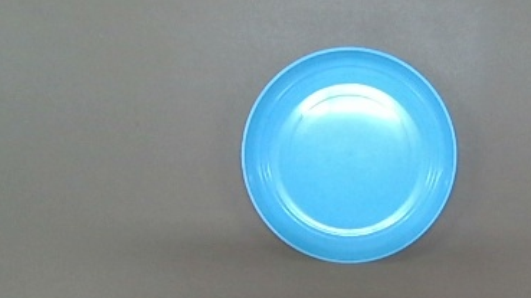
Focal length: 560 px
(1) Do you know how wide the blue plate seen at (348, 157) is?
(1) 7.8 in
(2) 15.3 in
(3) 4.0 in
Solution: 1
